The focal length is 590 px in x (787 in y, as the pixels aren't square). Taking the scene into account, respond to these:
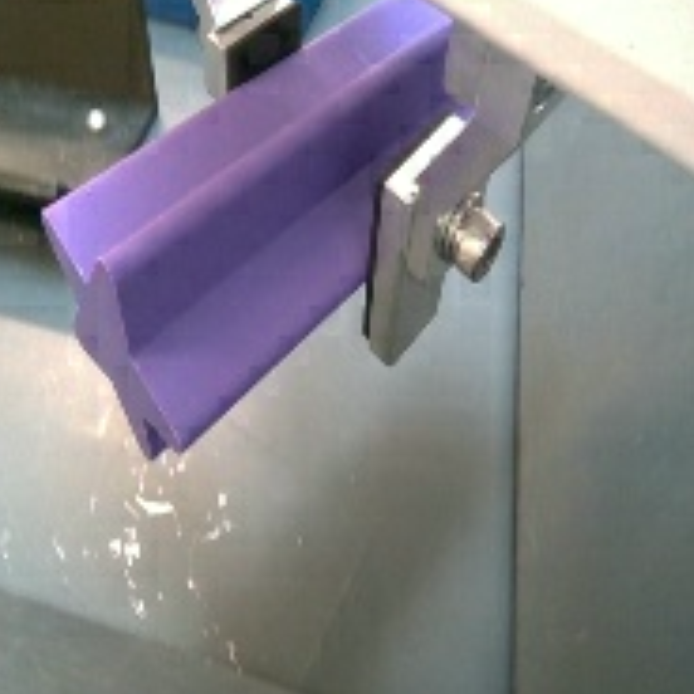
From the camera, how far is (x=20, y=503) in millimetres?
208

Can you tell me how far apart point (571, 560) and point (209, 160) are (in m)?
0.148

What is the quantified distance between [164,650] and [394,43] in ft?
0.472

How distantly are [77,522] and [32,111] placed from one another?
0.201 metres

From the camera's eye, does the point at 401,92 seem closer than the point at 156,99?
Yes

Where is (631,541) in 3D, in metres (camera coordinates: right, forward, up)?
(0.084, 0.180, -0.043)

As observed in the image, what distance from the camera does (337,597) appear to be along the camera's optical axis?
20.2 centimetres

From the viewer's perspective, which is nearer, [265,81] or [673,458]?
[265,81]

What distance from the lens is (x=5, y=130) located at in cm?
30.8

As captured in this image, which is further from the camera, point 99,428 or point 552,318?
point 552,318

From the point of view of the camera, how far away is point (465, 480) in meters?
0.230

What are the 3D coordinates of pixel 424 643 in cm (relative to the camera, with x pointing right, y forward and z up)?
(2.6, 19.7, -7.4)

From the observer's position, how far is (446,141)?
10.8cm

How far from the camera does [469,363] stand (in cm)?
26.0

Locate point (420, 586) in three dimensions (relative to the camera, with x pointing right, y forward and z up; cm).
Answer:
(2.5, 20.7, -6.3)

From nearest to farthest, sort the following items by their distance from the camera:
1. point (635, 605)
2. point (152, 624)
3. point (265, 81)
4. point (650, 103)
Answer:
point (650, 103) < point (265, 81) < point (635, 605) < point (152, 624)

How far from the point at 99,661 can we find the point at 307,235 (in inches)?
4.37

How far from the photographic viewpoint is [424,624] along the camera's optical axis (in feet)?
0.657

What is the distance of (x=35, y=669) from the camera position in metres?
0.152

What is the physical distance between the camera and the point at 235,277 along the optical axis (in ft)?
0.388

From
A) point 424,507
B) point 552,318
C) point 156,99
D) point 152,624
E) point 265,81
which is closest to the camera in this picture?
point 265,81

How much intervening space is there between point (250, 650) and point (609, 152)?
0.728ft
